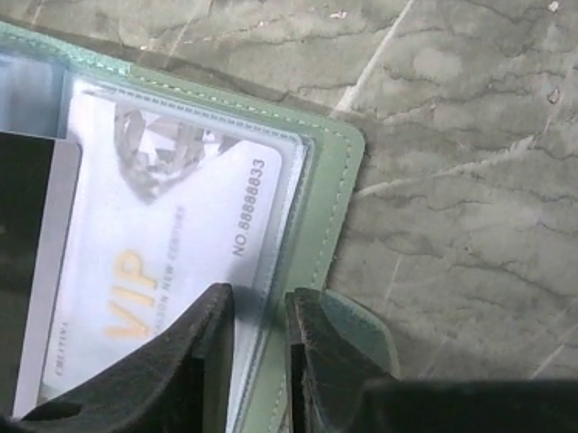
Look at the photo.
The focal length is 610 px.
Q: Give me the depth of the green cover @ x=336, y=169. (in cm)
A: roughly 14.5 cm
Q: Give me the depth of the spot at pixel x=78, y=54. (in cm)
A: roughly 15.0 cm
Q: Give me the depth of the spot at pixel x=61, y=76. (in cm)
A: roughly 14.8 cm
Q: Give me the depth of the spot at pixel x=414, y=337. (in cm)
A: roughly 15.2 cm
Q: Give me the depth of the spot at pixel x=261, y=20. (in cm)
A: roughly 14.0 cm
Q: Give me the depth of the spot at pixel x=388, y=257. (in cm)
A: roughly 14.8 cm
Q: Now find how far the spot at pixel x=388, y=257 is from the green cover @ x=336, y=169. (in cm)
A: roughly 2.5 cm
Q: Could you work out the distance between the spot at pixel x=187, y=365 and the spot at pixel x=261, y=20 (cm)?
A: roughly 8.2 cm
